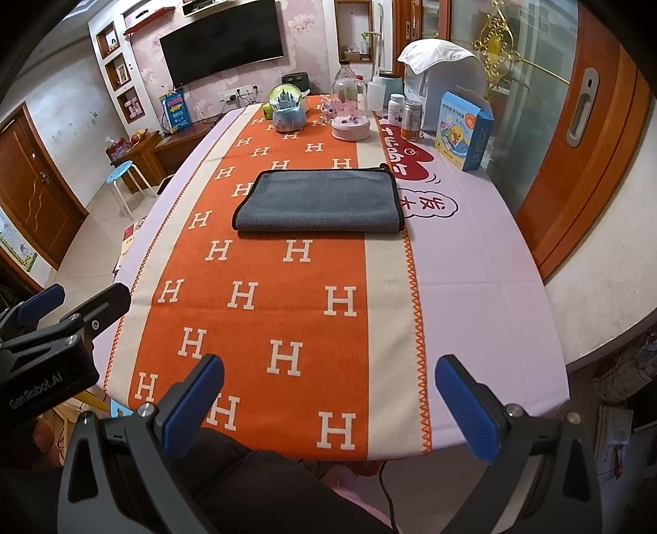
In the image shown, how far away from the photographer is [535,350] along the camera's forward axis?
0.282 m

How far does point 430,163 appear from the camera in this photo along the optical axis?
0.531 metres

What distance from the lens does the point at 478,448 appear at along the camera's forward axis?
6.5 centimetres

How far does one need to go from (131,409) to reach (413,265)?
20.39 inches

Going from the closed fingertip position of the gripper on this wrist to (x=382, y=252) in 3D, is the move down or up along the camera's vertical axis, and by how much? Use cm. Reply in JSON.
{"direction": "up", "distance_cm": 8.4}

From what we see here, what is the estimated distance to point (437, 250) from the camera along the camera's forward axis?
39.1 cm

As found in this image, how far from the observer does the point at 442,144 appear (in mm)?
537

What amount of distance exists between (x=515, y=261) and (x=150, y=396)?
2.161 ft

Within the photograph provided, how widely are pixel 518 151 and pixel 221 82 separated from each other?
241.8cm

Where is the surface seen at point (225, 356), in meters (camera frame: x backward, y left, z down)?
(-0.319, 0.147, 0.104)

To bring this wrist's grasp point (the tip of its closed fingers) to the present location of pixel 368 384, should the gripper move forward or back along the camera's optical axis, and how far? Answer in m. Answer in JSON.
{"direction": "forward", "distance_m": 0.160}

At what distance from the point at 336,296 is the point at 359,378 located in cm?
12.0

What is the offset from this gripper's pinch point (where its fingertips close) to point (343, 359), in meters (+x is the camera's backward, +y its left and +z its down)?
(-0.180, -0.016, 0.062)

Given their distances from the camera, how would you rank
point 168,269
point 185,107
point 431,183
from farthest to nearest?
point 185,107, point 431,183, point 168,269

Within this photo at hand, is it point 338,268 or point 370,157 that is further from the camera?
point 370,157

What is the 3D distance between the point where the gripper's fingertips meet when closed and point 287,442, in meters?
0.208

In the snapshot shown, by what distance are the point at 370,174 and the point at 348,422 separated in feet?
1.491

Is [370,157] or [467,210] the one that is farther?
[370,157]

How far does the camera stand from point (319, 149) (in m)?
0.583

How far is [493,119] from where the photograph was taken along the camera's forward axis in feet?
1.271

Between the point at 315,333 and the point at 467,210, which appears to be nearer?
the point at 315,333

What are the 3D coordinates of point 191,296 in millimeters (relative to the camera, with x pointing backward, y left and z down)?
(-375, 232, 24)

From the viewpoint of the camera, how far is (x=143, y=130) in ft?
5.600

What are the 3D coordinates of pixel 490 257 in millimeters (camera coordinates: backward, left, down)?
(-377, -284, -43)

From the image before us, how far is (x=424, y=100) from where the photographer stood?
529 mm

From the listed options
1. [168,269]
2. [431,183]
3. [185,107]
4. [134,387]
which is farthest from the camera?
[185,107]

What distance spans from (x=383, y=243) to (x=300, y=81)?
76.51 inches
